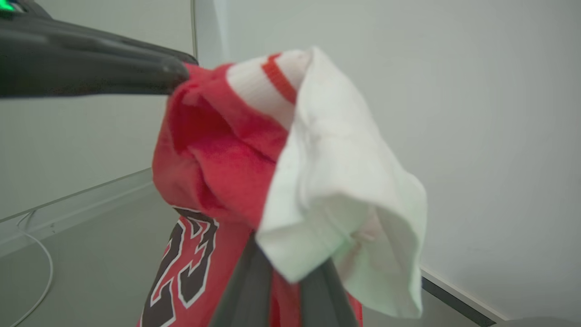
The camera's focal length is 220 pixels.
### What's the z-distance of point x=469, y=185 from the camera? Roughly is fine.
about 39cm

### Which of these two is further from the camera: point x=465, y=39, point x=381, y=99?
point x=381, y=99

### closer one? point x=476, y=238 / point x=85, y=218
point x=476, y=238

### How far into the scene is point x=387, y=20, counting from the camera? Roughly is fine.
about 39cm

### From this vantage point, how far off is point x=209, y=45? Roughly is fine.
about 70cm

